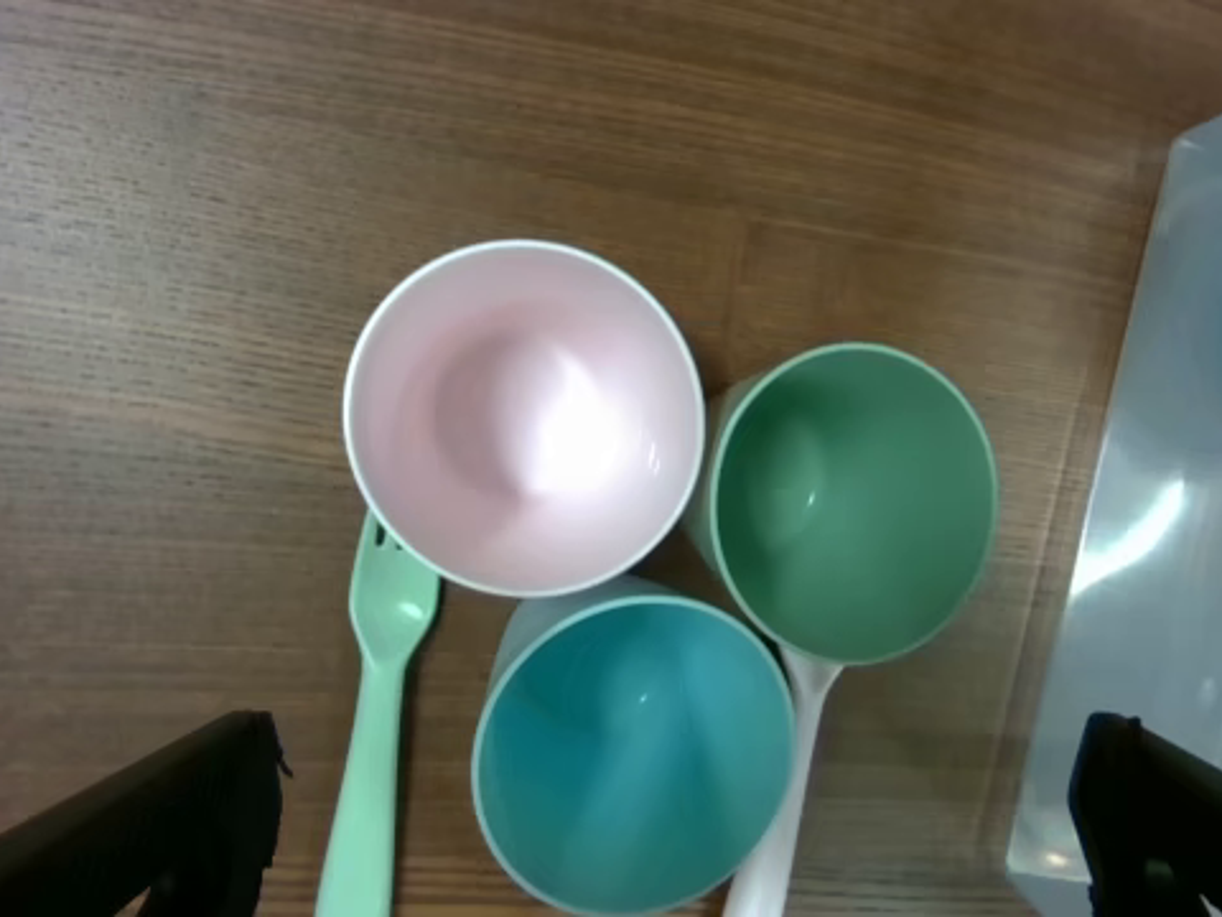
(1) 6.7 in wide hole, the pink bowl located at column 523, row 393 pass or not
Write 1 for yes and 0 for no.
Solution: 1
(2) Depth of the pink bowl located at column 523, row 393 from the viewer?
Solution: 25.4 cm.
